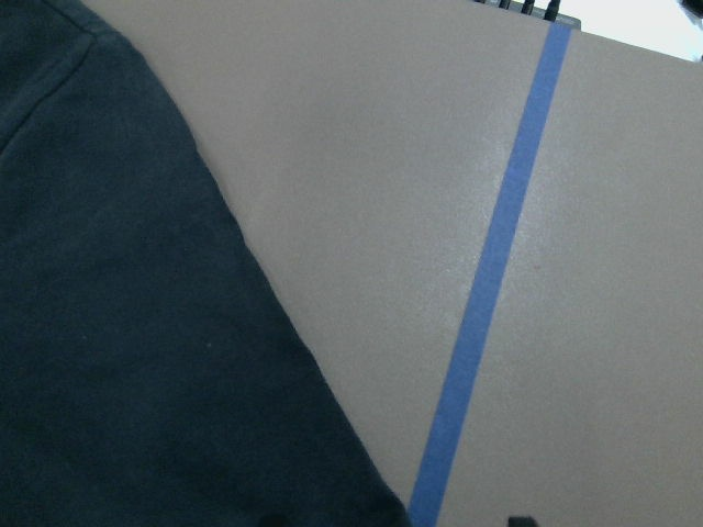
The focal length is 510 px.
<question>Tell me the distance from the viewpoint to the sleeve hem at pixel <254, 328>.</question>
<answer>From the lens, the sleeve hem at pixel <254, 328> is about 18.2 centimetres away.</answer>
<question>How far is it from the sleeve hem at pixel <254, 328> over to point <348, 236>?</question>
<answer>The direct distance between the sleeve hem at pixel <254, 328> and point <348, 236> works out to 5.1 centimetres.</answer>
<question>Quick one: point <348, 236> nearer the lens than point <400, 42>? True or false?</question>
<answer>true</answer>
